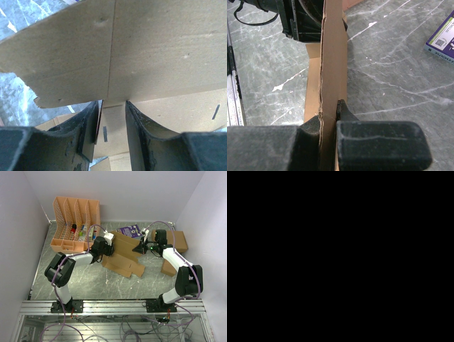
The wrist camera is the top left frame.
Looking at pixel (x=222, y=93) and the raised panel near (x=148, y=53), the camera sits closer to the raised panel near (x=148, y=53).
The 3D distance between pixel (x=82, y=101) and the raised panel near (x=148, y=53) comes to 2.2 inches.
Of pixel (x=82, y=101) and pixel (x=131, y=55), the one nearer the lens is pixel (x=131, y=55).
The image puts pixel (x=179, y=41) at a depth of 2.8 inches.
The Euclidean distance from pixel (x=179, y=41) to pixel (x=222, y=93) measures 6.3 inches.
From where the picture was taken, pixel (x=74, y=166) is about 2.9 inches away.
